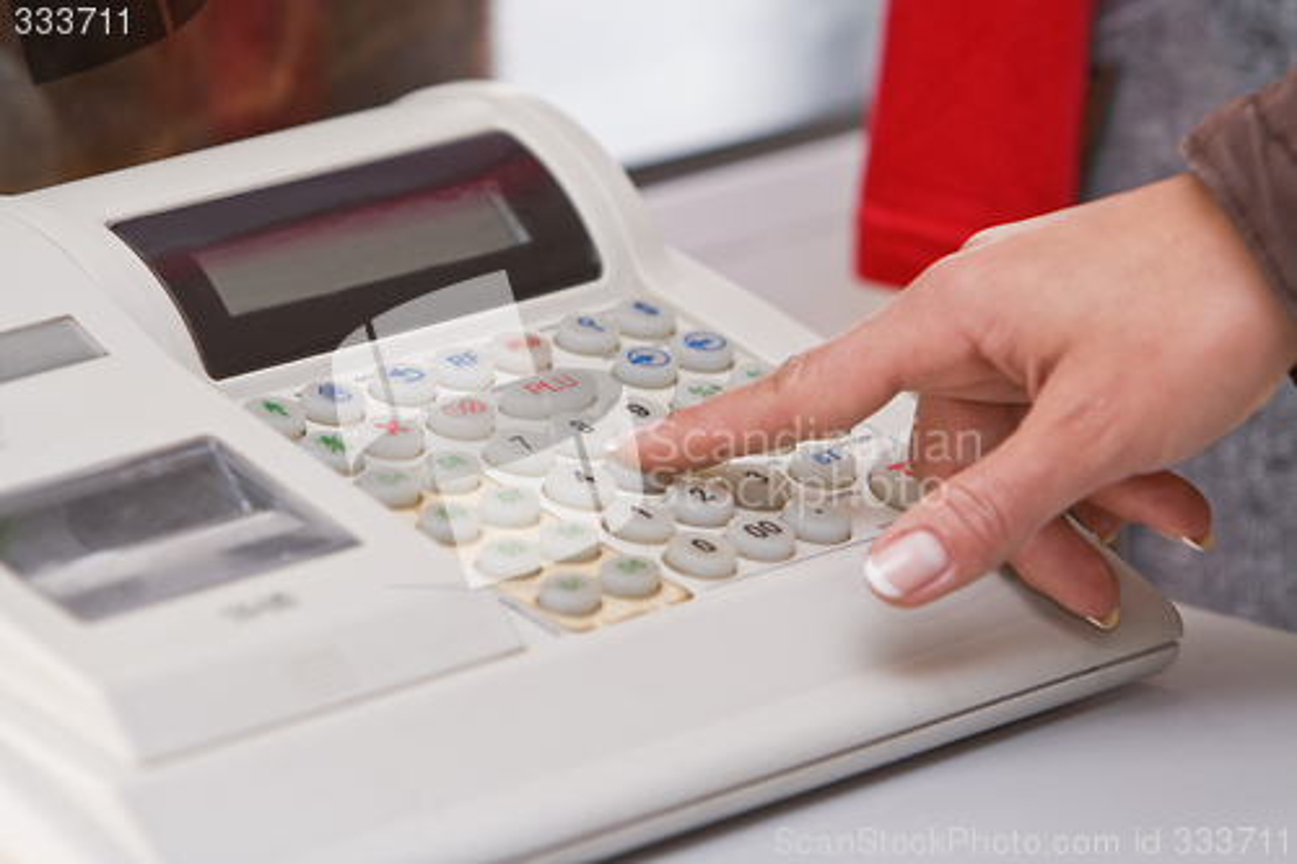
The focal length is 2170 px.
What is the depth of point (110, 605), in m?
0.434
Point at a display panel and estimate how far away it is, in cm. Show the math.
Location: (361, 247)
Endpoints: (164, 284), (569, 206)
Size in the image = sqrt((569 - 164)**2 + (284 - 206)**2) = 412 px
Real size ~ 10.6 cm
Depth = focal length * real size / size in the image = 2170 * 10.6 / 412 = 55.8 cm
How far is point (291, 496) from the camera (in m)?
0.463
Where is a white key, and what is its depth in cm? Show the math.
Location: (548, 395)
Endpoints: (501, 403), (592, 385)
Size in the image = sqrt((592 - 501)**2 + (403 - 385)**2) = 93 px
Real size ~ 2.3 cm
Depth = focal length * real size / size in the image = 2170 * 2.3 / 93 = 53.7 cm
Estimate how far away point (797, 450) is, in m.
0.532
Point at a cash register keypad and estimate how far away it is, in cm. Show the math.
Location: (561, 476)
Endpoints: (245, 403), (872, 507)
Size in the image = sqrt((872 - 245)**2 + (507 - 403)**2) = 636 px
Real size ~ 15.0 cm
Depth = focal length * real size / size in the image = 2170 * 15.0 / 636 = 51.2 cm
